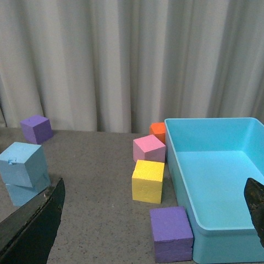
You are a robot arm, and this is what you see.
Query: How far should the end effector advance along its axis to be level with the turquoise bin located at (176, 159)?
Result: 26cm
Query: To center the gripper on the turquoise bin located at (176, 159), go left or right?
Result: right
